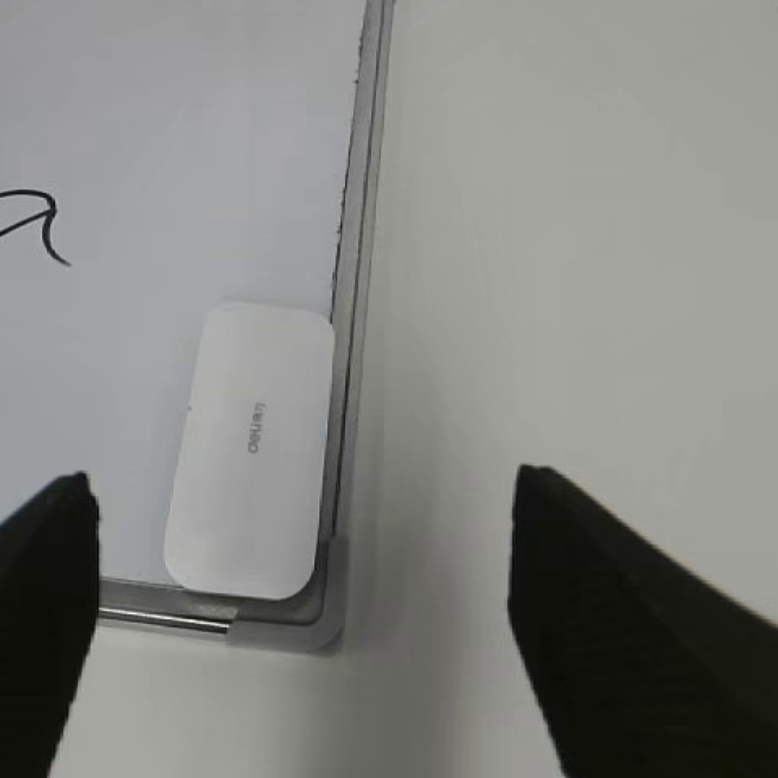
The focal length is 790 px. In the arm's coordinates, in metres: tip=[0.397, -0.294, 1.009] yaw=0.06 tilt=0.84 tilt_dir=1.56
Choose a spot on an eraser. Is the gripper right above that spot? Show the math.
Eraser: pixel (252, 472)
Going straight down, the gripper lands at: (250, 635)
Gap right in the picture ≈ -0.001 m
Gap up in the picture ≈ 0.063 m
Picture right, in the arm's axes = (cos(yaw), sin(yaw)) = (cos(0.06), sin(0.06)) = (0.998, 0.060)
Picture up, in the arm's axes = (-sin(yaw), cos(yaw)) = (-0.060, 0.998)
Move = gap right × picture right + gap up × picture up = -0.001 × (0.998, 0.060) + 0.063 × (-0.060, 0.998) = (-0.005, 0.063) m
Goal = tip + move = (0.397, -0.294) + (-0.005, 0.063) = (0.392, -0.231) m
Length of the move = √((-0.005)² + 0.063²) = 0.063 m
Lined up (within 0.02 m)? 0.063 ≥ 0.02, so no
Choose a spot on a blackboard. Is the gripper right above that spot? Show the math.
Blackboard: pixel (114, 96)
Going straight down, the gripper lands at: (250, 635)
Gap right in the picture ≈ -0.080 m
Gap up in the picture ≈ 0.291 m
Picture right, in the arm's axes = (cos(yaw), sin(yaw)) = (cos(0.06), sin(0.06)) = (0.998, 0.060)
Picture up, in the arm's axes = (-sin(yaw), cos(yaw)) = (-0.060, 0.998)
Move = gap right × picture right + gap up × picture up = -0.080 × (0.998, 0.060) + 0.291 × (-0.060, 0.998) = (-0.097, 0.286) m
Goal = tip + move = (0.397, -0.294) + (-0.097, 0.286) = (0.300, -0.008) m
Length of the move = √((-0.097)² + 0.286²) = 0.302 m
Lined up (within 0.02 m)? 0.302 ≥ 0.02, so no
